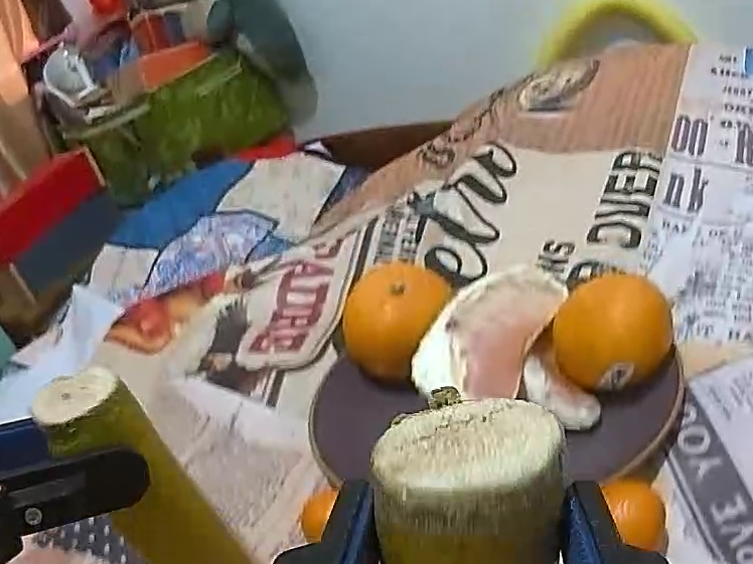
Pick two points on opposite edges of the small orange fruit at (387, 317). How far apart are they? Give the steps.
Actual size ≈ 6.5 cm
Edges: (362, 368), (415, 264)
Size in pixels = √((415 - 362)² + (368 - 264)²) = 117 px
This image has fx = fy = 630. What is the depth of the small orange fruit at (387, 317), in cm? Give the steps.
Depth = focal length × actual size / size in pixels = 630 × 6.5 / 117 = 35.0 cm
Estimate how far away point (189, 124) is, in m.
1.427
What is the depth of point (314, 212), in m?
0.986
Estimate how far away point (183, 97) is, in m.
1.398
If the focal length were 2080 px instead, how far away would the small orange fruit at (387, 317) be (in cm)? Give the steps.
Depth = focal length × actual size / size in pixels = 2080 × 6.5 / 117 = 115.6 cm
